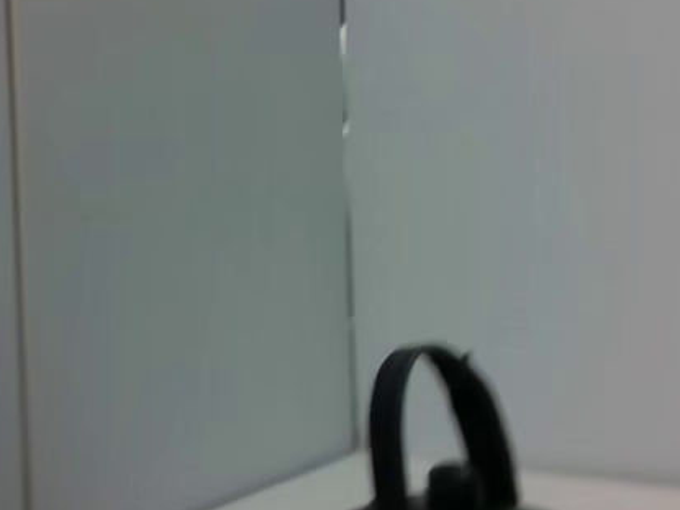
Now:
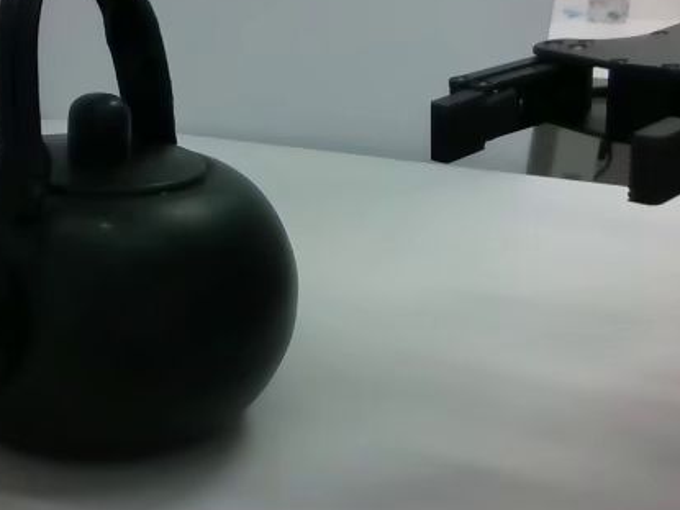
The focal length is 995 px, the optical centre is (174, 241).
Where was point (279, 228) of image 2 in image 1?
out of view
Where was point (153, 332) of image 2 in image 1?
out of view
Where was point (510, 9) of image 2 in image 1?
out of view
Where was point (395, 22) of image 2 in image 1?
out of view
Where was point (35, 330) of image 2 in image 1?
out of view
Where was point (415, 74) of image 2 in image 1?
out of view
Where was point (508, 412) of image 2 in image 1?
out of view
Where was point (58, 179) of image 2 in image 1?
out of view
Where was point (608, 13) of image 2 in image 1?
out of view
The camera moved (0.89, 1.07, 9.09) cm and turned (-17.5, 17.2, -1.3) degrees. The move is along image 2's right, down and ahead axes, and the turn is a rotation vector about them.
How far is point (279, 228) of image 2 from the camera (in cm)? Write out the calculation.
Same point in image 1: out of view, so can't triangulate
Depth by eye: about 32.8 cm
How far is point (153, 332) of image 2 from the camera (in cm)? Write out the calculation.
Same point in image 1: out of view, so can't triangulate
Depth by eye: about 28.2 cm
